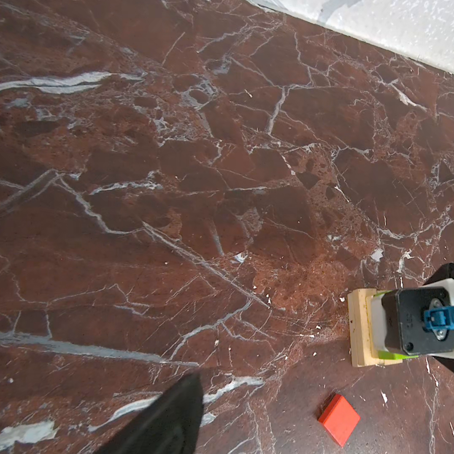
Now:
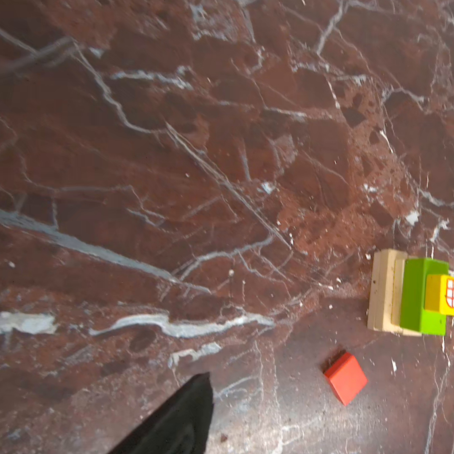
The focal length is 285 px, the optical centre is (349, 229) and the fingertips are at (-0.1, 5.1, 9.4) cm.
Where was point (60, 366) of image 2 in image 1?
out of view
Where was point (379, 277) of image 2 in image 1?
[355, 316]
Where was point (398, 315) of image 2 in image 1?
[376, 348]
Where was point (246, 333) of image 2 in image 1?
[238, 396]
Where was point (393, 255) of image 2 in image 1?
[363, 294]
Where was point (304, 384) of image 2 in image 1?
[301, 434]
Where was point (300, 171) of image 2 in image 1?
[268, 237]
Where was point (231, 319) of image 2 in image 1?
[221, 387]
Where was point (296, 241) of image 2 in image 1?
[273, 300]
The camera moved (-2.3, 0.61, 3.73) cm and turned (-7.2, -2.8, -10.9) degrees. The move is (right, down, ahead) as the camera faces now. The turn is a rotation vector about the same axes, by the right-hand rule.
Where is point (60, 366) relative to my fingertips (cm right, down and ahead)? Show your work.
In image 1: out of view, so can't triangulate
Depth ≈ 18.9 cm
Right of the camera ≈ -19.3 cm
Down from the camera ≈ 8.5 cm
From the fingertips = (right, down, depth) - fingertips = (-19.3, 8.5, 18.9) - (-0.1, 5.1, 9.4) = (-19.2, 3.4, 9.5) cm
Is that point where the fingertips would close? no
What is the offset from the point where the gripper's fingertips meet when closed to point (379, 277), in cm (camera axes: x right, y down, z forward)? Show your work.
In image 1: (355, 316)
Lens distortion: small
With the camera's turn undone = (355, 316) rotated by (7.2, 2.8, 10.9) degrees = (356, 279)
Disparity in x = 356 - 379 = -23 px
Pixels from centre = 356 - 349 = 7 px
Depth = (focal length · move right - pixels from centre · move ahead) / disparity = (285 · (-2.3) - 7 · 3.73) / (-23) = (-655.5 - 26.11) / (-23) = -681.61 / (-23) = 29.6 cm
Right of the camera ≈ 3.2 cm
Down from the camera ≈ 4.7 cm
From the fingertips = (right, down, depth) - fingertips = (3.2, 4.7, 29.6) - (-0.1, 5.1, 9.4) = (3.3, -0.4, 20.2) cm
Is that point where the fingertips would close? no
